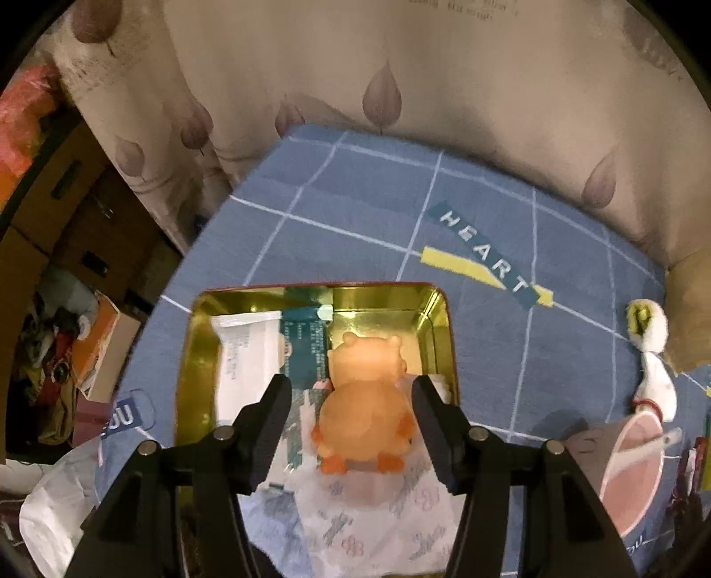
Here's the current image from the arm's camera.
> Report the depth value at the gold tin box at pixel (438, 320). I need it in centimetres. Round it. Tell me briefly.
Somewhere near 17cm.
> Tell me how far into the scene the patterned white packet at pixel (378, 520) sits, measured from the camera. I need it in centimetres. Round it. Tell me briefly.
About 11cm from the camera.
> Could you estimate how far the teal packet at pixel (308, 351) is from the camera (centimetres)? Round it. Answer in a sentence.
The depth is 18cm.
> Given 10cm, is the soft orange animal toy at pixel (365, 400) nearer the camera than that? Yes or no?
No.
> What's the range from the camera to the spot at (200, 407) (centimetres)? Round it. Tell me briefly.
Somewhere near 16cm.
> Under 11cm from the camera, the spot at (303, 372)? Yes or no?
No.
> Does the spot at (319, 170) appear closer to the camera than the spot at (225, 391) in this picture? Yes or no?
No.
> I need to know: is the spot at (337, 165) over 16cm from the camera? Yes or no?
Yes.
